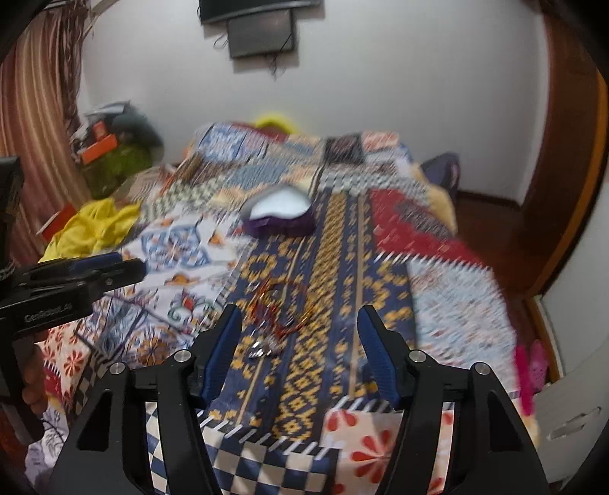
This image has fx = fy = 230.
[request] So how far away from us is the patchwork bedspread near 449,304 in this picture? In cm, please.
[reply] 19
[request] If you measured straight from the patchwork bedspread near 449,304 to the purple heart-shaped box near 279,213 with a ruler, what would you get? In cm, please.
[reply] 23
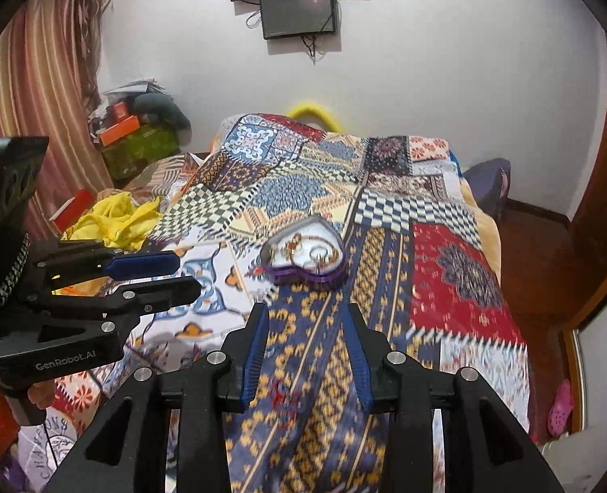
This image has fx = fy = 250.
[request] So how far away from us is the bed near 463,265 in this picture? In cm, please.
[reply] 27
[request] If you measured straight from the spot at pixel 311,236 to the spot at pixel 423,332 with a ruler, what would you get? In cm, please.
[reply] 18
